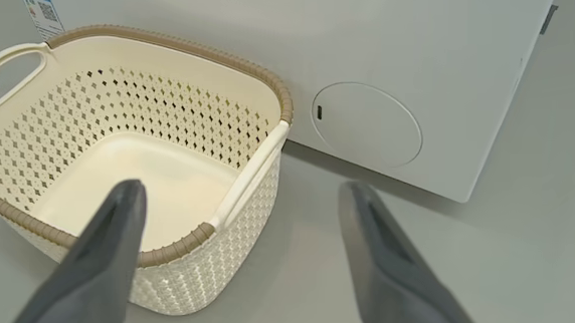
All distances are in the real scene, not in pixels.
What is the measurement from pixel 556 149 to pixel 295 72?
1.024 feet

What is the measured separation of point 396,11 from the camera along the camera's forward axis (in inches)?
15.98

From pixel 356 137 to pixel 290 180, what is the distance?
0.303ft

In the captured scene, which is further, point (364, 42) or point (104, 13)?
point (104, 13)

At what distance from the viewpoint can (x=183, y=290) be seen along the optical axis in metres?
0.40

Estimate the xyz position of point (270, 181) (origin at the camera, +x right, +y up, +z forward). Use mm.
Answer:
(-16, -17, 432)

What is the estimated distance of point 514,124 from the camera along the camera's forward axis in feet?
2.00

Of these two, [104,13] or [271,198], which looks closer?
[271,198]

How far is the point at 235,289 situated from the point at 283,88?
196 millimetres

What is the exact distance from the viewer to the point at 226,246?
1.300 ft

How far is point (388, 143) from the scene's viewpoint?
506 millimetres

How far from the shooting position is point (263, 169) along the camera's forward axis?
0.39 m

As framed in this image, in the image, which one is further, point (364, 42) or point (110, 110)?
point (110, 110)

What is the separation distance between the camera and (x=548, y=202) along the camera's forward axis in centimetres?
53.5

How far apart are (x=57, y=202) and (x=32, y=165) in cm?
5.0

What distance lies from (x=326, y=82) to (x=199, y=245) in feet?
0.71

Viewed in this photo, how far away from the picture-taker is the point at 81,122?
55.8 cm

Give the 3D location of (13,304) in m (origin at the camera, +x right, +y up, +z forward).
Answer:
(-0.271, -0.142, 0.448)

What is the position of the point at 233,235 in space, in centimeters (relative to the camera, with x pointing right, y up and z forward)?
(-4.5, -6.0, 39.7)

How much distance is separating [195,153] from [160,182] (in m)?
0.05

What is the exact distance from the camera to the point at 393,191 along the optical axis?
1.788 feet
